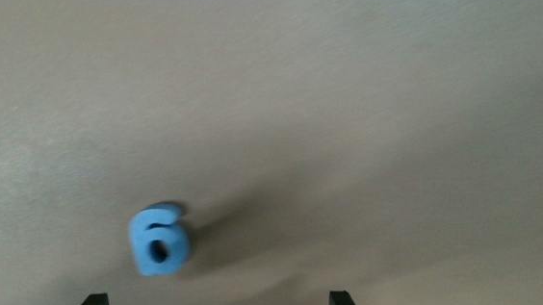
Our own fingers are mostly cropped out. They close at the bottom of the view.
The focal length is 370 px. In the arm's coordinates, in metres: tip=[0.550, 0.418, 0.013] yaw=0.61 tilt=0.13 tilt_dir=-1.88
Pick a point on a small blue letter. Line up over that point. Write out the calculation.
Small blue letter: at (159, 241)
Spot straight below the gripper: (226, 277)
Error right in the image ~ -0.031 m
Error up in the image ~ 0.020 m
Image right, in the arm's axes = (cos(yaw), sin(yaw)) = (cos(0.61), sin(0.61)) = (0.820, 0.573)
Image up, in the arm's axes = (-sin(yaw), cos(yaw)) = (-0.573, 0.820)
Move = error right * image right + error up * image up = -0.031 * (0.820, 0.573) + 0.020 * (-0.573, 0.820) = (-0.037, -0.001) m
New position = tip + move = (0.550, 0.418) + (-0.037, -0.001) = (0.513, 0.417) m
Length of the move = sqrt((-0.037)**2 + (-0.001)**2) = 0.037 m
Lined up before moving (within 0.02 m)? 0.037 >= 0.02, so no
